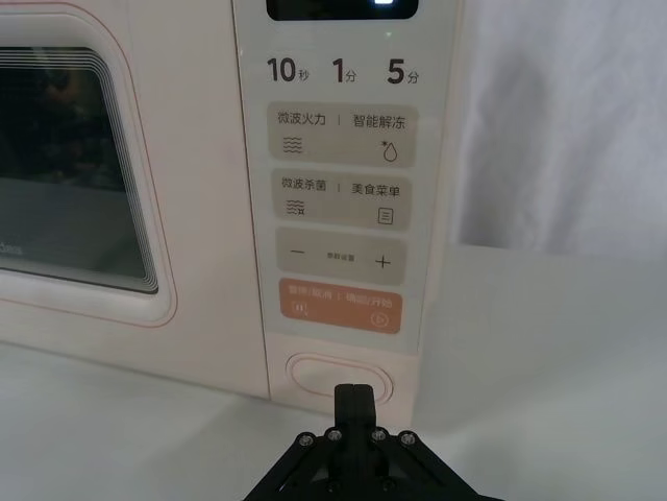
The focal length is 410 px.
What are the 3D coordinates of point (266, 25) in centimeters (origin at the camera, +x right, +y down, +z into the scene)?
(-2.4, -8.1, 14.5)

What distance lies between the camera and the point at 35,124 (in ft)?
0.65

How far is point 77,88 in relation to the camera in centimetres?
18.2

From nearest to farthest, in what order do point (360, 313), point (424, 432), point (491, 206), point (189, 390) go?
point (360, 313) → point (424, 432) → point (189, 390) → point (491, 206)

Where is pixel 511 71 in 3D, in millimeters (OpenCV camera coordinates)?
(191, -194, 435)

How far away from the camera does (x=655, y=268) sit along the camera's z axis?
0.40 metres

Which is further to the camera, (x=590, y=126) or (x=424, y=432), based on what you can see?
(x=590, y=126)

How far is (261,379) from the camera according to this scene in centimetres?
23.1

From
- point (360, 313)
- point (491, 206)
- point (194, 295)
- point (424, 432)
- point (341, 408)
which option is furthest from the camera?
point (491, 206)

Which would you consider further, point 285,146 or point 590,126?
point 590,126

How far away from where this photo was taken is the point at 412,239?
0.17 metres

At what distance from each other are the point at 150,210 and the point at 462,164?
387 mm

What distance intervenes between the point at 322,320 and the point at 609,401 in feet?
0.65

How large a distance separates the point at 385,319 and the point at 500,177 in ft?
1.19

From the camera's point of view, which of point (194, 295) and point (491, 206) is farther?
point (491, 206)

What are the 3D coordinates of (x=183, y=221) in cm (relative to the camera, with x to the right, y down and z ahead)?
(-7.1, -1.5, 19.7)

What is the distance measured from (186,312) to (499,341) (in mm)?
224

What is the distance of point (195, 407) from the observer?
0.25m

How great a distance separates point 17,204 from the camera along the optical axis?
22.9 cm

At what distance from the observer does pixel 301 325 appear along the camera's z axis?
20.4 cm

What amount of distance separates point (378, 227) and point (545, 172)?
382 millimetres

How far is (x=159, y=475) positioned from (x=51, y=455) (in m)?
0.06

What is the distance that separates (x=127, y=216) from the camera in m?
0.21
